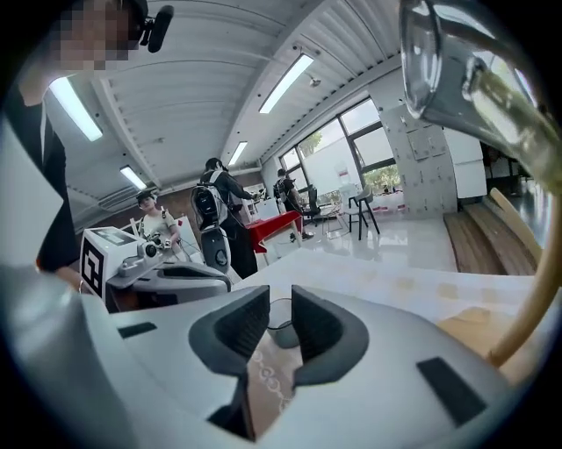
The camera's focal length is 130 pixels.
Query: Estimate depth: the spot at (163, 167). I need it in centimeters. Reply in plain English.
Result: The estimated depth of the spot at (163, 167) from the camera is 268.0 cm.
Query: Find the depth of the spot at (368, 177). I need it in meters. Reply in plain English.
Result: Measured from the camera, the spot at (368, 177) is 2.775 m away.
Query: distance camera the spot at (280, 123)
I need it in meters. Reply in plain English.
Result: From where the picture was taken, the spot at (280, 123) is about 3.025 m away.
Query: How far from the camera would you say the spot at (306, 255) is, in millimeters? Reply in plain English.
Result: The distance from the camera to the spot at (306, 255) is 409 mm.
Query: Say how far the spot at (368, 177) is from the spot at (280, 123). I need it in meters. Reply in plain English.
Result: The 3D distance between the spot at (368, 177) and the spot at (280, 123) comes to 2.633 m.
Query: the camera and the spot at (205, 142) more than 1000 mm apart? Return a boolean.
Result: true
